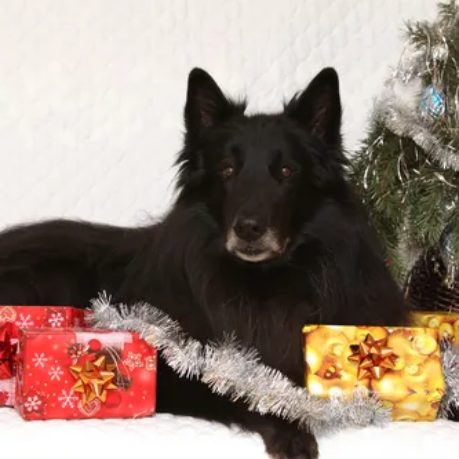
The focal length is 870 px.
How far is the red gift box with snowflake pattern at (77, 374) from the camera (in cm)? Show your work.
Edges: (16, 375), (156, 375)
True size ~ 30.4 cm
Size in the image = 156 - 16 = 140 px
Distance from the camera = focal length * true size / size in the image = 870 * 30.4 / 140 = 188.9 cm
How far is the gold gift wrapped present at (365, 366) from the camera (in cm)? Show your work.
Edges: (305, 372), (444, 375)
True size ~ 29.9 cm
Size in the image = sqrt((444 - 305)**2 + (375 - 372)**2) = 139 px
Distance from the camera = focal length * true size / size in the image = 870 * 29.9 / 139 = 187.1 cm
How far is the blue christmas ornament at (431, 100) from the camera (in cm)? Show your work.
Edges: (432, 85), (432, 118)
True size ~ 9.0 cm
Size in the image = 118 - 85 = 33 px
Distance from the camera = focal length * true size / size in the image = 870 * 9.0 / 33 = 237.3 cm
